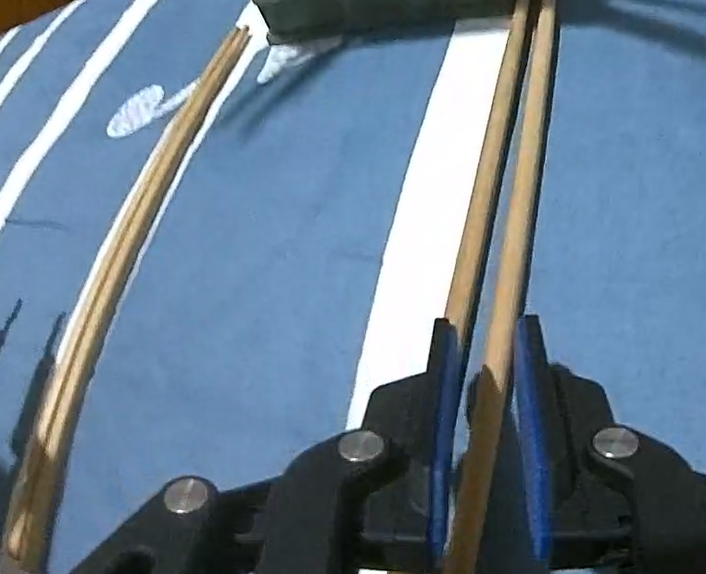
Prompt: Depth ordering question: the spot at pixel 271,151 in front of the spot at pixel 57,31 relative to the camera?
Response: Yes.

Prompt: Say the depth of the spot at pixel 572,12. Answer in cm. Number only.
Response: 20.4

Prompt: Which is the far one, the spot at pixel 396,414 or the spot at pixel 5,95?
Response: spot at pixel 5,95

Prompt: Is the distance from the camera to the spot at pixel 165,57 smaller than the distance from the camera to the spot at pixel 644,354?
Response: No.

